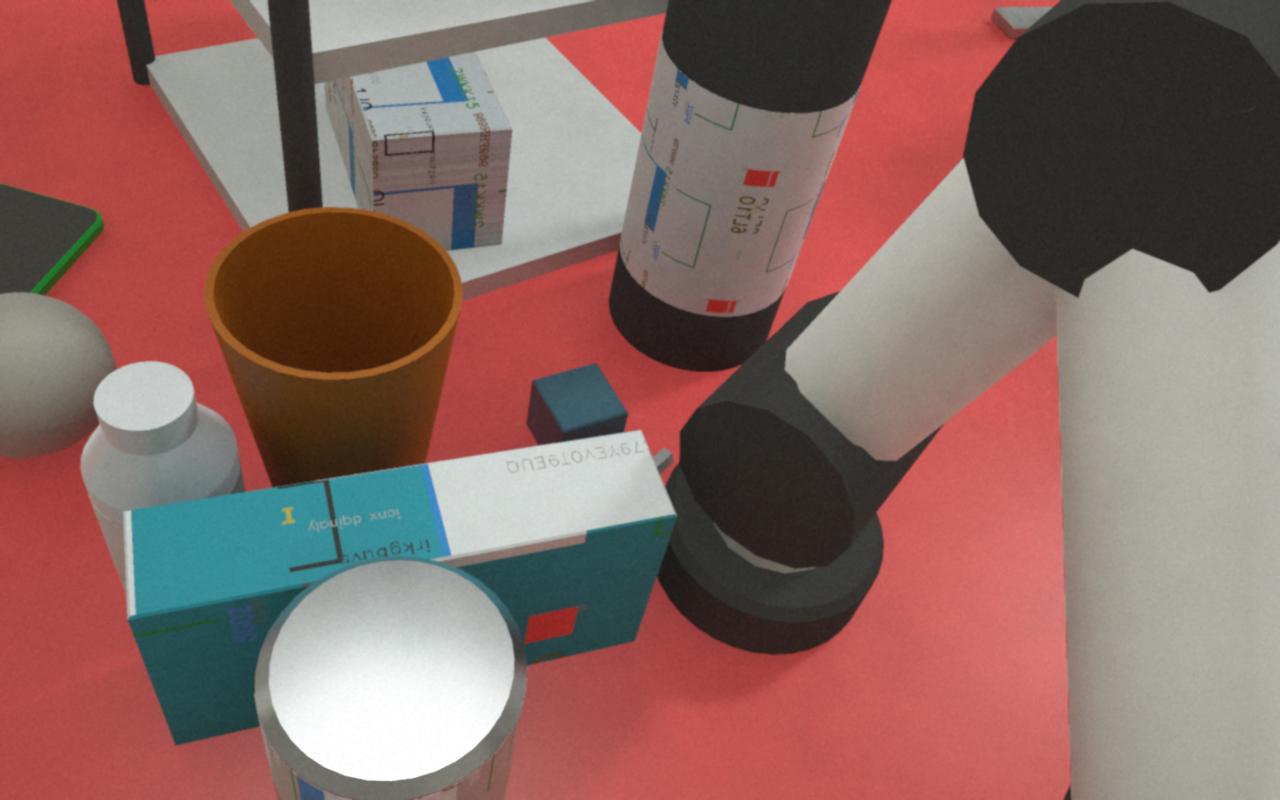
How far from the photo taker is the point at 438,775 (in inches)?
10.89

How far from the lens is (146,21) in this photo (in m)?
0.593

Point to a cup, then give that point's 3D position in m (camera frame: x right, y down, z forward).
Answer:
(335, 322), at (-0.126, -0.032, 0.439)

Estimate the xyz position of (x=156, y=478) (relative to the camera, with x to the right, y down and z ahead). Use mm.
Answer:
(-160, 26, 352)

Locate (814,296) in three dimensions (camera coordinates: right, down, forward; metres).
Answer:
(0.098, -0.058, 0.595)

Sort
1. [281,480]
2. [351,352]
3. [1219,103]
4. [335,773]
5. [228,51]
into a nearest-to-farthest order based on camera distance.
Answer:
[1219,103] → [335,773] → [281,480] → [351,352] → [228,51]

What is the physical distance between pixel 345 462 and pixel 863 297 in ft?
0.649

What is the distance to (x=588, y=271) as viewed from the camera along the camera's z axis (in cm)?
57.7

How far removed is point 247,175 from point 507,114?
0.157 metres

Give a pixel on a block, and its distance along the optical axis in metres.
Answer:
(574, 406), 0.469 metres

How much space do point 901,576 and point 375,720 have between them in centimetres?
27.2

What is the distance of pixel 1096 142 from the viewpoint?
9.44 inches

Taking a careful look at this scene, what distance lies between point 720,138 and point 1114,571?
0.805 ft

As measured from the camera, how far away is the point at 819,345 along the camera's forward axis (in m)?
0.353

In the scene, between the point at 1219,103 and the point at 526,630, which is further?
the point at 526,630

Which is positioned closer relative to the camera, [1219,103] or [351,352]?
[1219,103]

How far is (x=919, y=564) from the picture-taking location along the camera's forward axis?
0.484m

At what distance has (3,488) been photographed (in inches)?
16.99

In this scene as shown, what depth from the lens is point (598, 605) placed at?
1.308 feet
